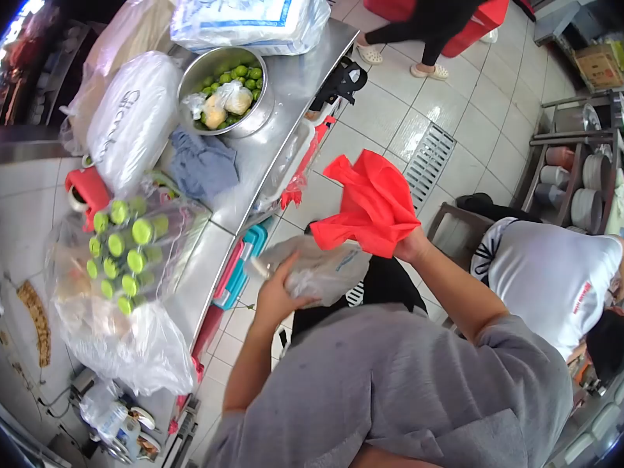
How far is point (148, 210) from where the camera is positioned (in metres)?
0.376

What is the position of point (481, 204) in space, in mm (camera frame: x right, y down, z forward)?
(1009, -175, 1159)

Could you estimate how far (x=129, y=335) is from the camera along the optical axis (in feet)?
1.528

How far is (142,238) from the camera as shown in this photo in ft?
1.043

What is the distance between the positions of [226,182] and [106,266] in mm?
303

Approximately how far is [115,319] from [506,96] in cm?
221.2

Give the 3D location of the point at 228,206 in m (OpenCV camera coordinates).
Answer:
(-0.179, -0.059, 0.494)

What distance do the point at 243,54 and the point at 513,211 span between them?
162.9cm

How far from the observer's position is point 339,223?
0.381 meters

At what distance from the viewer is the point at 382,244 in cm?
39.6

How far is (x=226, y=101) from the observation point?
0.380 metres

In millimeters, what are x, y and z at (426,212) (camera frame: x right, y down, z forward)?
(642, -119, 1234)

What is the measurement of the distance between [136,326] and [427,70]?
1.663 meters

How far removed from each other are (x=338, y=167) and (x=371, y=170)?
6.0 centimetres

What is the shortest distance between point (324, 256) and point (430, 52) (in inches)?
45.51

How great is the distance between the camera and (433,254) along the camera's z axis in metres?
0.409

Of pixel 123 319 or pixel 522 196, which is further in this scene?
pixel 522 196

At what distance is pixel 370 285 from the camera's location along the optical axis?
0.718 meters

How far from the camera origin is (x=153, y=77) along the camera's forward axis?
0.294m
